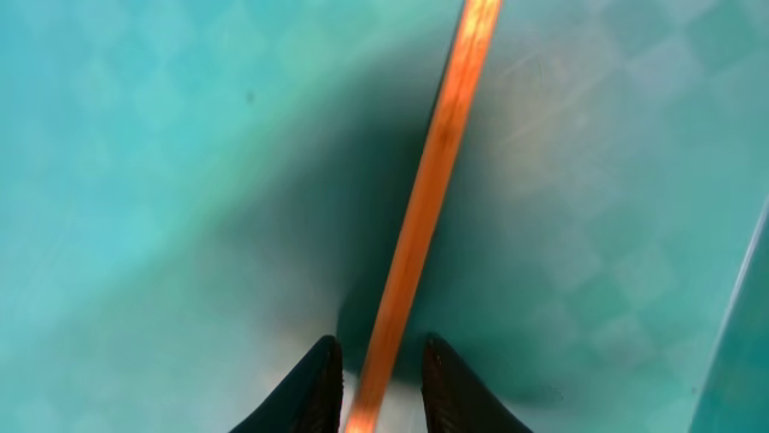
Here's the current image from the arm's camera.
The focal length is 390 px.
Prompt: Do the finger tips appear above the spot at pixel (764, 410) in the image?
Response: Yes.

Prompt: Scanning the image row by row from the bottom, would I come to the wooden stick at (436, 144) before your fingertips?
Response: No.

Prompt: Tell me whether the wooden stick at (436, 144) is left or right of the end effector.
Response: Right.

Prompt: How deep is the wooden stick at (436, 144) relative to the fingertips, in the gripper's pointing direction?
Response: About 1.6cm.

